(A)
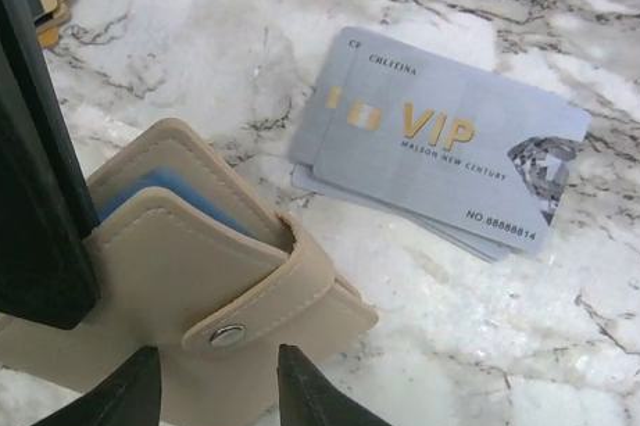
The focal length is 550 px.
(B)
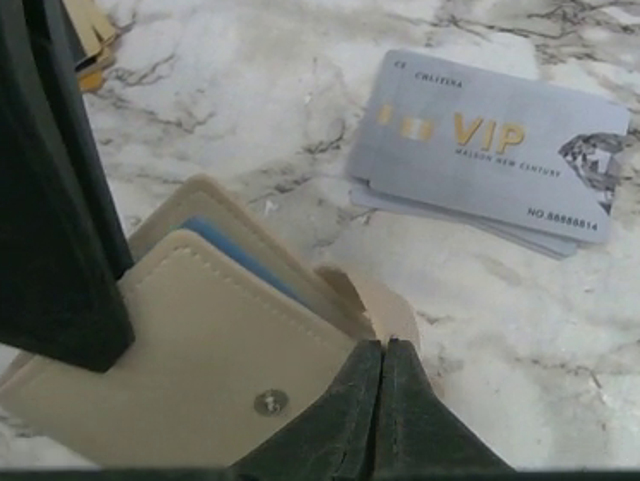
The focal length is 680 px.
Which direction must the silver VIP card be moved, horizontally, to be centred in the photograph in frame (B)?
Left
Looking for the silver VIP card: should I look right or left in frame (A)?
Right
